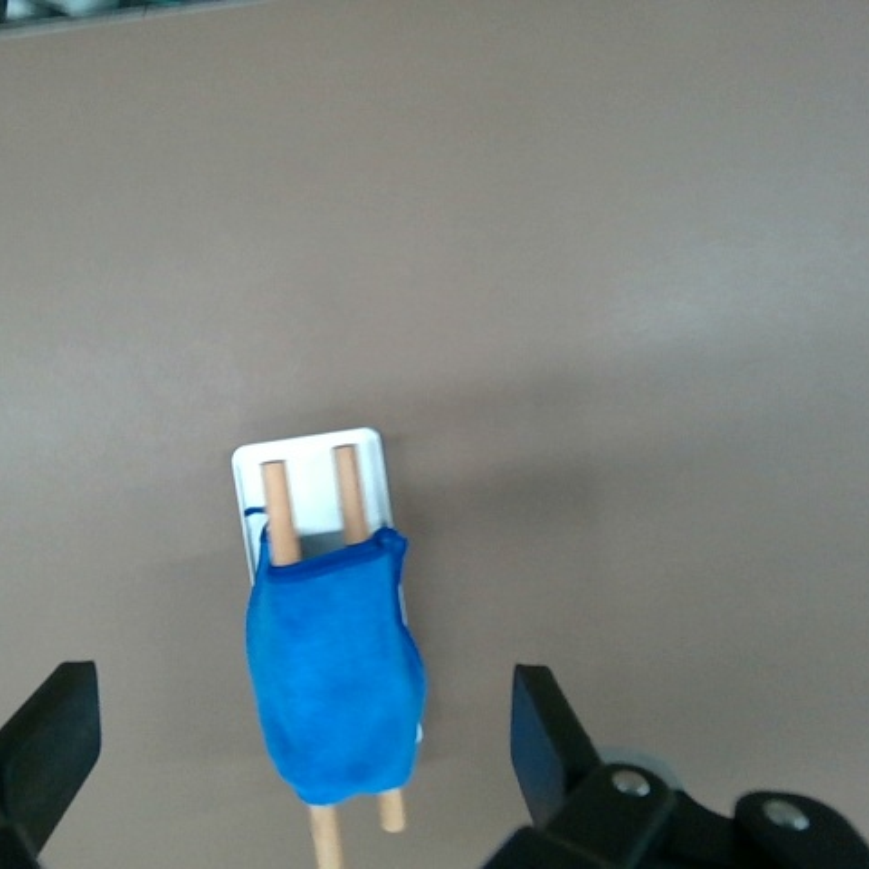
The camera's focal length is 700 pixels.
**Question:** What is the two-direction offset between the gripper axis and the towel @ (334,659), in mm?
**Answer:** 1 to the right and 80 down

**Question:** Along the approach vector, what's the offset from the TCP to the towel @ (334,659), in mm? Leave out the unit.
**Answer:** 224

